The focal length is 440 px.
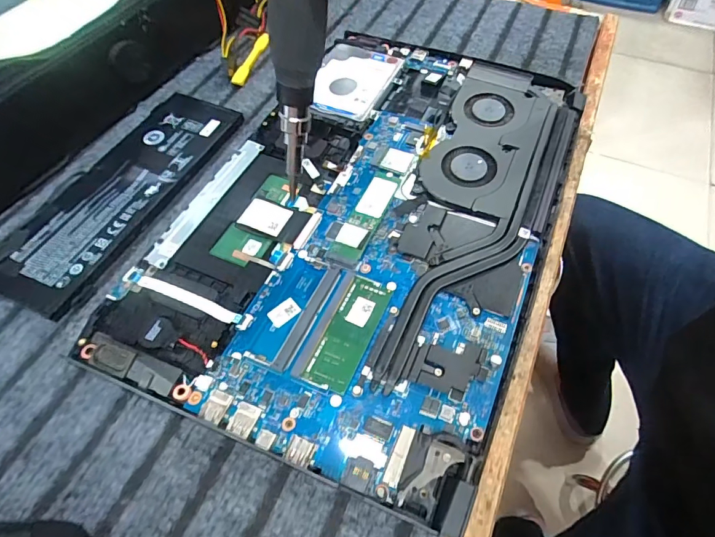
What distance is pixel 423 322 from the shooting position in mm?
267

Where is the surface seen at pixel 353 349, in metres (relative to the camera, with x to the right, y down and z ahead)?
(0.000, 0.046, 0.261)

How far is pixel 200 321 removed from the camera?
0.289m

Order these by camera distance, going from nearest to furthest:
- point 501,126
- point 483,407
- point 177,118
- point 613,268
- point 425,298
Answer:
point 483,407 → point 425,298 → point 501,126 → point 177,118 → point 613,268

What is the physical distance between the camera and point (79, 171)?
14.95 inches

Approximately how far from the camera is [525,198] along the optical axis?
0.294 meters

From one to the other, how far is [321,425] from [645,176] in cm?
146.6

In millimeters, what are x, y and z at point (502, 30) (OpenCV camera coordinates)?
(160, -261, 442)

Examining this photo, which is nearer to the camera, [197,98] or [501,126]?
[501,126]

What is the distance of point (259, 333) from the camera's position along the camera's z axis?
27.6 cm

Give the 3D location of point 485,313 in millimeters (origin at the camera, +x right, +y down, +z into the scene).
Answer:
(82, 27, 264)

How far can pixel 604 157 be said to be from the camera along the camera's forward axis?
1327mm

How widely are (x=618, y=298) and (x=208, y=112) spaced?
1.751ft

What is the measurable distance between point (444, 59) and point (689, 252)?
0.419 meters

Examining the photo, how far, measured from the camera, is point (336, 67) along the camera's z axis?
1.295 feet

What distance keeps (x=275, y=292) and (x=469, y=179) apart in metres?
0.159

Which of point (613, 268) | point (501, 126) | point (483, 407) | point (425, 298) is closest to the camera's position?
point (483, 407)

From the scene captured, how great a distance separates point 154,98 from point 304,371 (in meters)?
0.319

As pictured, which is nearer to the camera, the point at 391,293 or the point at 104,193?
the point at 391,293

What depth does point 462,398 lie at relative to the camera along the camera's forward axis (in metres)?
0.240

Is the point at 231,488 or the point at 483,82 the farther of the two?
the point at 483,82

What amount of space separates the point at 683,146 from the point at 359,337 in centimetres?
158.7

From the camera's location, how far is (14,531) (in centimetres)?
21.9
